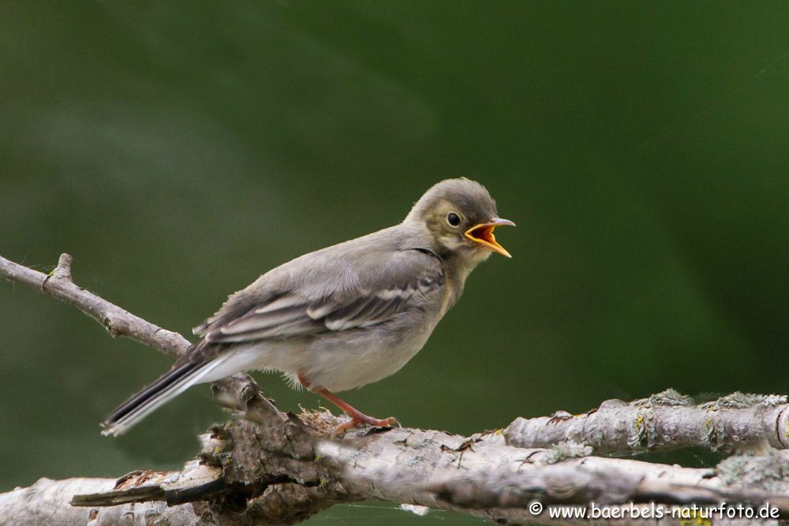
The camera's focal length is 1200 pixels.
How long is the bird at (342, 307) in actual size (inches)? Probably 5.4 inches.
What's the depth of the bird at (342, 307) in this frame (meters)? I'd say 0.358 meters.
